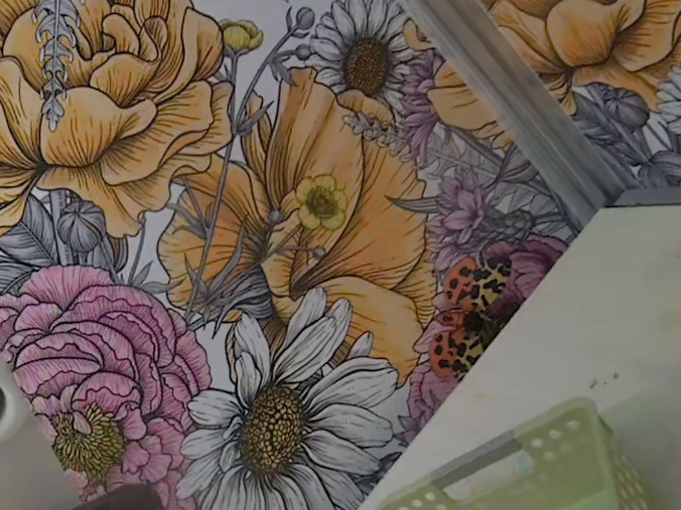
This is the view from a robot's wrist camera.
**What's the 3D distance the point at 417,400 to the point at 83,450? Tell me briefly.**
The distance from the point at 417,400 to the point at 83,450 is 40.9 cm.

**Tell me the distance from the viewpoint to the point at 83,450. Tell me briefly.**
The camera is separated from the point at 83,450 by 71.3 cm.

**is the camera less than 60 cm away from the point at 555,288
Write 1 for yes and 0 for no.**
0

